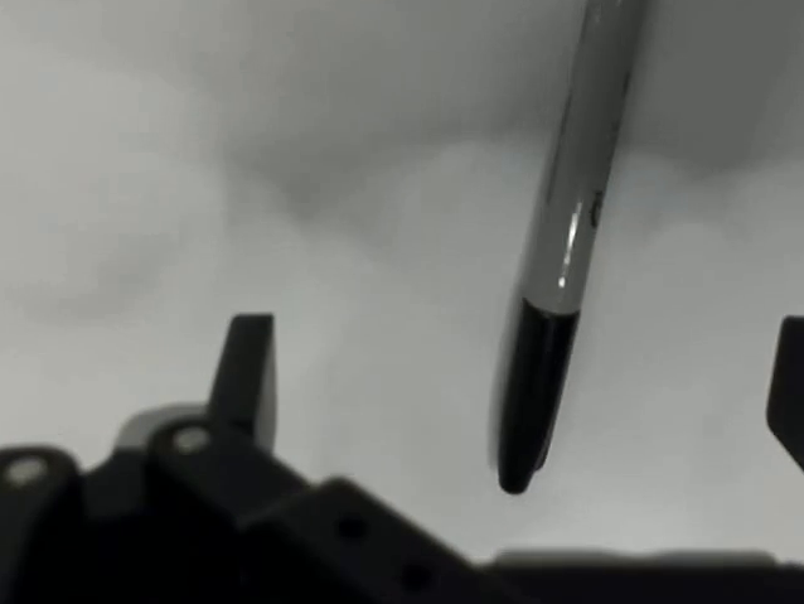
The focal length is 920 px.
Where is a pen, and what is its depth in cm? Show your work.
Pixel: (591, 130)
Endpoints: (543, 186), (603, 200)
Span in pixels = √((603 − 543)² + (200 − 186)²) = 62 px
Physical span ≈ 1.4 cm
Depth = focal length × physical span ÷ span in pixels = 920 × 1.4 ÷ 62 = 20.8 cm
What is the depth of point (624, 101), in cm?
19.9
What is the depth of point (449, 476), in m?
0.24
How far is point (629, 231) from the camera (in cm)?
21.3
